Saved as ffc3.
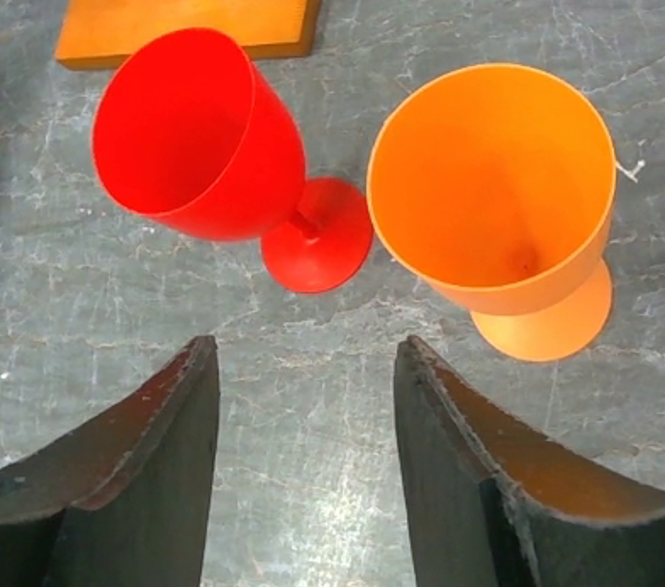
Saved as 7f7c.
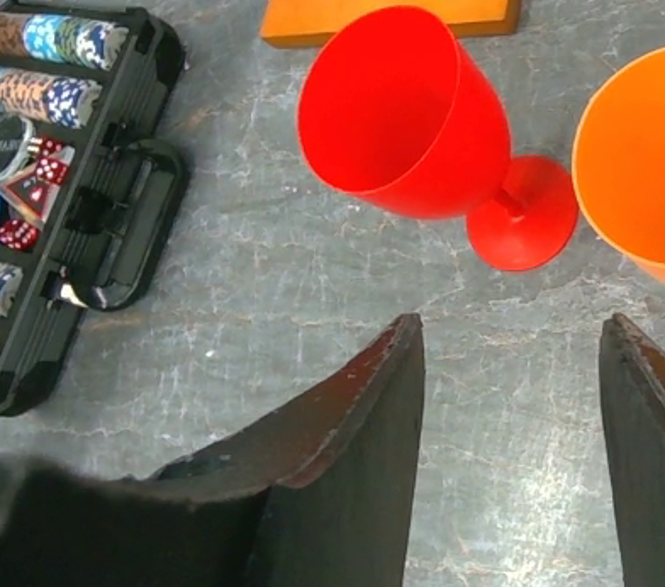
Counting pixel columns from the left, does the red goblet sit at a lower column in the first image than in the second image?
yes
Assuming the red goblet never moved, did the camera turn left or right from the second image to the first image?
right
